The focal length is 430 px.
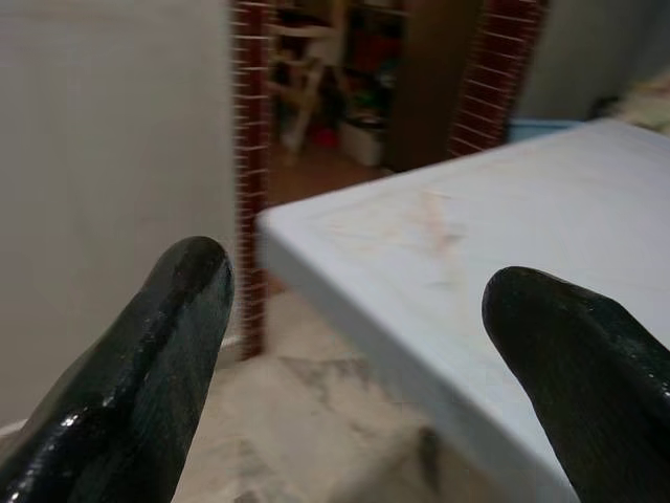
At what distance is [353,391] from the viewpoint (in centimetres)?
106.6

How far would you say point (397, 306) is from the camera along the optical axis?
0.289 m

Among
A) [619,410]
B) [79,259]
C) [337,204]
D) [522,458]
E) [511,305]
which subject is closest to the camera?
[619,410]

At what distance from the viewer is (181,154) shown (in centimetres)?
81.6

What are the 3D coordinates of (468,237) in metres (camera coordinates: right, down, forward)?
(0.116, -0.012, 0.377)

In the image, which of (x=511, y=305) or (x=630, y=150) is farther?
(x=630, y=150)

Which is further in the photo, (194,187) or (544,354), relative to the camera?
(194,187)

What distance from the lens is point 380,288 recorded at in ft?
0.996

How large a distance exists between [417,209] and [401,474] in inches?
27.84

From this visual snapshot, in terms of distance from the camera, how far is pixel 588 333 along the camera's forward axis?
0.071 meters

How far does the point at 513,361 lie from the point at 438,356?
6.44 inches

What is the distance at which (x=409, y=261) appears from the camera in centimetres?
33.6

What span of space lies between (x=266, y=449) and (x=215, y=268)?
947mm

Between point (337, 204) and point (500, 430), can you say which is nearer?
point (500, 430)

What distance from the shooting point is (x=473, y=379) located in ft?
0.788

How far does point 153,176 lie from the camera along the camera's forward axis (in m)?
0.806

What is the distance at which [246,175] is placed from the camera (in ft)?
2.868

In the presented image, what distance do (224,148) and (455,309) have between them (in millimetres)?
685

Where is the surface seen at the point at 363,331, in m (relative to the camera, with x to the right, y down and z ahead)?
(0.017, 0.053, 0.281)

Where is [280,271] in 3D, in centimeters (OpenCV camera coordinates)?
(-4.7, 1.7, 34.8)

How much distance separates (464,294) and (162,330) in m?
0.270

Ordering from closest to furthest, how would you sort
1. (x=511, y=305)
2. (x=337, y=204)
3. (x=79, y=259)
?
(x=511, y=305)
(x=337, y=204)
(x=79, y=259)

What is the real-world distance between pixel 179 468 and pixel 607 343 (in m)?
0.075
